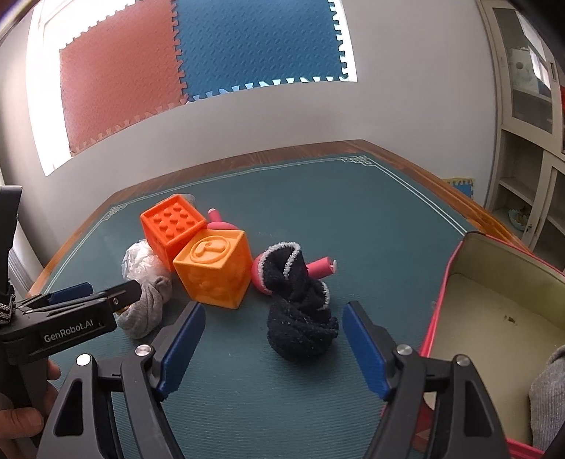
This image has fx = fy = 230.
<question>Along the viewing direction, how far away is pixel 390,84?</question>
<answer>Pixel 390,84 sits about 64.5 centimetres away.</answer>
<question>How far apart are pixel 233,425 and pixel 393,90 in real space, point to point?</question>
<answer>About 97.4 centimetres apart.</answer>
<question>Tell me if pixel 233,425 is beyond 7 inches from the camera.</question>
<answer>no</answer>
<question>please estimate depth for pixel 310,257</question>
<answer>Its depth is about 24.7 centimetres.</answer>
